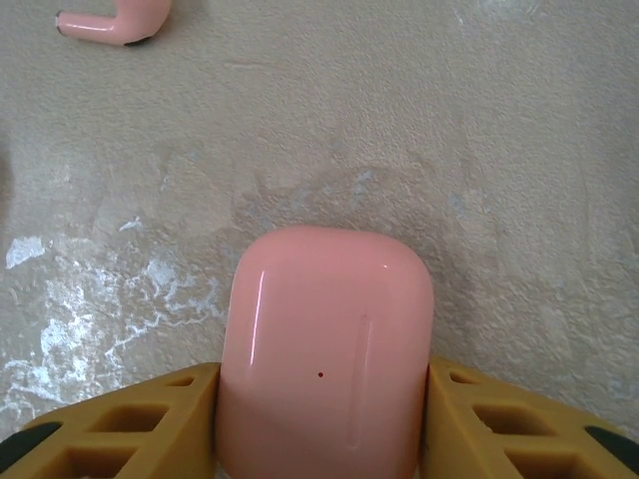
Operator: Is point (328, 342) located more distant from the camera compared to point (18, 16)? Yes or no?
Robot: No
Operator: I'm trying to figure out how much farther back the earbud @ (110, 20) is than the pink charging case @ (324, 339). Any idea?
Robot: About 0.026 m
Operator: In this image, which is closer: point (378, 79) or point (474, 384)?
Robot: Point (474, 384)
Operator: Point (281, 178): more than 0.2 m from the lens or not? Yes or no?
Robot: No
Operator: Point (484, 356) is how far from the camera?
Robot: About 0.096 m
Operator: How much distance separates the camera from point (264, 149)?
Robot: About 0.104 m
